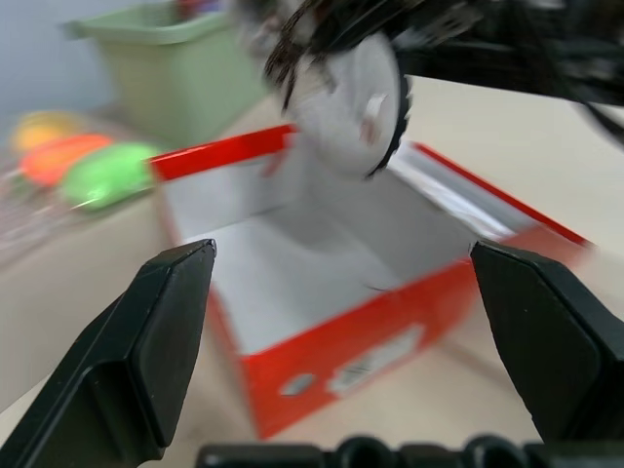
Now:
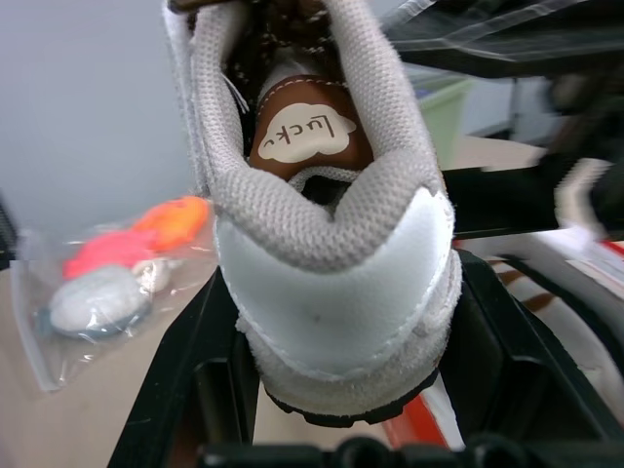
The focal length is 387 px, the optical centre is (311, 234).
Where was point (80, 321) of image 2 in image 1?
out of view
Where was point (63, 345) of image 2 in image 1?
out of view
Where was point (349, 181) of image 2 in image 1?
out of view
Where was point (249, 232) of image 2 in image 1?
out of view
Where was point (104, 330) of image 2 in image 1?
out of view
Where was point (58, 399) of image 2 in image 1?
out of view
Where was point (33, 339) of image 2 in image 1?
out of view
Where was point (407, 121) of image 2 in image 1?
out of view
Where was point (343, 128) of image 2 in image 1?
out of view
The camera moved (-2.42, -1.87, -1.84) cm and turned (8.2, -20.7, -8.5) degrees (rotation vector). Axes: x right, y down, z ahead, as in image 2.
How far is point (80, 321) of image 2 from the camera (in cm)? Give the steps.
Match in image 1: out of view, so can't triangulate
Depth ~ 37.3 cm
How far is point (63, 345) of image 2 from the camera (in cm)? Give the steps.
Match in image 1: out of view, so can't triangulate
Depth ~ 38.3 cm
